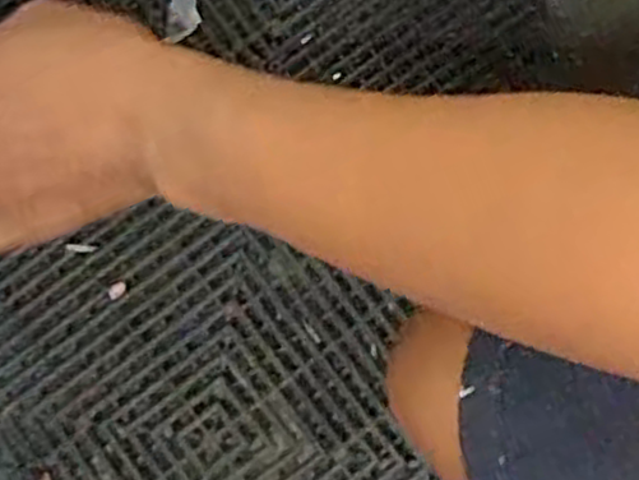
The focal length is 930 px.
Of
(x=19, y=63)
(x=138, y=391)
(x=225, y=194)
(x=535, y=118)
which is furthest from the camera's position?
(x=138, y=391)

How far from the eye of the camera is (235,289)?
680mm

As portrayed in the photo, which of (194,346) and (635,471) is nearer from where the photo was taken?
(635,471)

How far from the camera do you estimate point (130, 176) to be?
39.2 centimetres

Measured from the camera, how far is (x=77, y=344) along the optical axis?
68.0 cm

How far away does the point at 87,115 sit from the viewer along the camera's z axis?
38.6cm

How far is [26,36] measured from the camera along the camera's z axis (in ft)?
1.314

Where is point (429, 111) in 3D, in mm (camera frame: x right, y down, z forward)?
(38, -45, 325)

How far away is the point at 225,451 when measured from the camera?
2.159ft

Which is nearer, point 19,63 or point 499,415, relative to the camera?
point 499,415

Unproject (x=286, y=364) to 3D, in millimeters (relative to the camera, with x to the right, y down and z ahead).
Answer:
(-23, 89, 668)

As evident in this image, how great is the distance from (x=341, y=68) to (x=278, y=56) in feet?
0.159

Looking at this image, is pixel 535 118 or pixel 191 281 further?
pixel 191 281

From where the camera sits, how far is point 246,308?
0.678 m

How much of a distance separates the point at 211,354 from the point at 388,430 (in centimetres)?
13.8

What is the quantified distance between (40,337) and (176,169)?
35.9 centimetres

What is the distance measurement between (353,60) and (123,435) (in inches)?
12.73

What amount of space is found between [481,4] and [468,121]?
42.6 centimetres

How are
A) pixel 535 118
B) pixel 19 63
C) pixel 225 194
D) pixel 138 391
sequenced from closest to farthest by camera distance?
pixel 535 118
pixel 225 194
pixel 19 63
pixel 138 391

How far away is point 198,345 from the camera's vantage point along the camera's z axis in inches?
26.55

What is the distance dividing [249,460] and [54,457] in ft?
0.446

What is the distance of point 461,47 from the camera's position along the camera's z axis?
706 millimetres

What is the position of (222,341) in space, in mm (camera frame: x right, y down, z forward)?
(-69, 73, 674)
